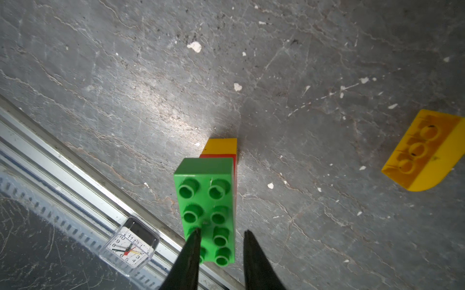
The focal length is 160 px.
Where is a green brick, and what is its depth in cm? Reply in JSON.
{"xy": [204, 176], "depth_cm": 8.6}
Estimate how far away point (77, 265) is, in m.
0.28
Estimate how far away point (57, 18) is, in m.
0.15
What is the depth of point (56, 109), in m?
0.19
